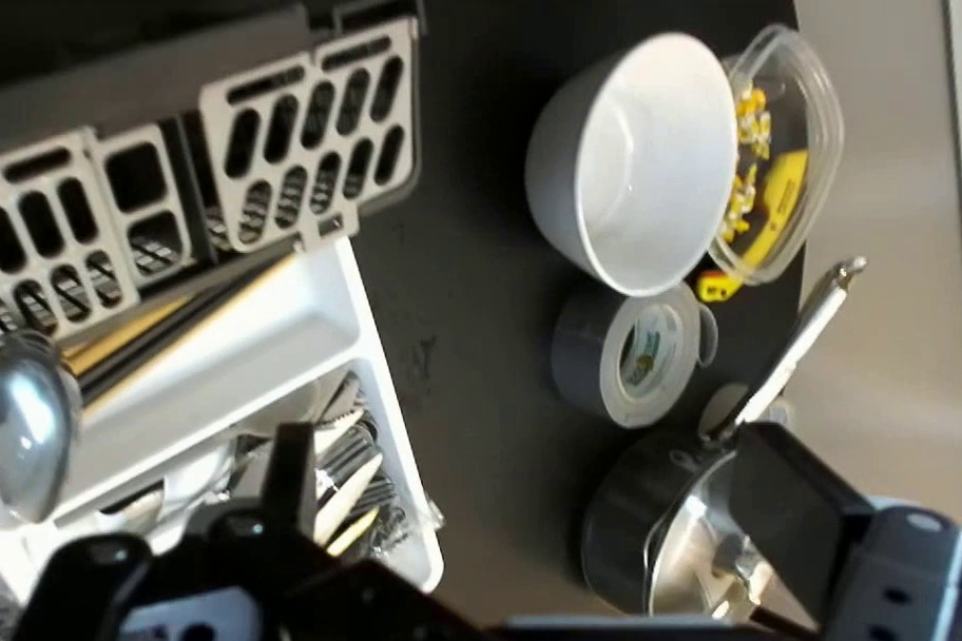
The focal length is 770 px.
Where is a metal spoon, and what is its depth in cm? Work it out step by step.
Pixel: (34, 421)
Endpoints: (29, 521), (39, 333)
Size in pixels = √((39 − 29)² + (521 − 333)²) = 188 px
Physical size ≈ 5.9 cm
Depth = focal length × physical size ÷ size in pixels = 770 × 5.9 ÷ 188 = 24.2 cm
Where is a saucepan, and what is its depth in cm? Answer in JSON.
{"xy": [619, 544], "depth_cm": 67.5}
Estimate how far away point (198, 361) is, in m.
0.44
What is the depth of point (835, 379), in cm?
87.3
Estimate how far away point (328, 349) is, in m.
0.44
